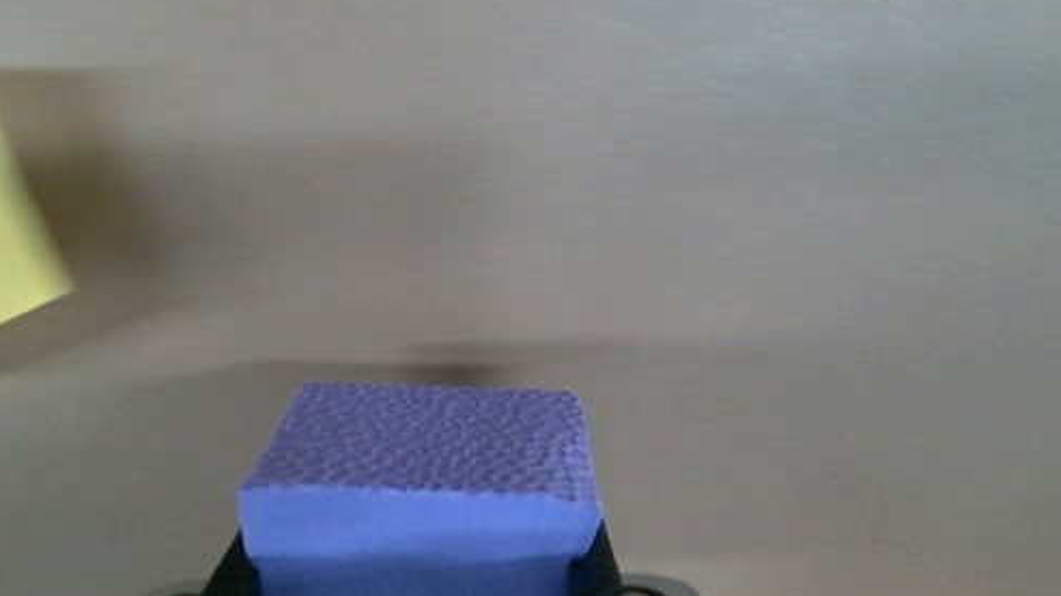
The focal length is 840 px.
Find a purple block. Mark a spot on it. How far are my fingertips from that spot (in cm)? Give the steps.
Where the fingertips would meet: pixel (425, 532), depth ≈ 16.4 cm
Purple block: pixel (416, 517), depth ≈ 12.7 cm
Ahead = object depth − fingertip depth = 12.7 − 16.4 = -3.7 cm
Right of the fingertips ≈ 0.1 cm
Down from the fingertips ≈ -1.6 cm
Distance = √(ahead² + right² + down²) = √((-3.7)² + 0.1² + (-1.6)²) = 4.0 cm
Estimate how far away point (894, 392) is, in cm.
22.7
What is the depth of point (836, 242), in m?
0.221
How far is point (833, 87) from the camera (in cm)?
21.5
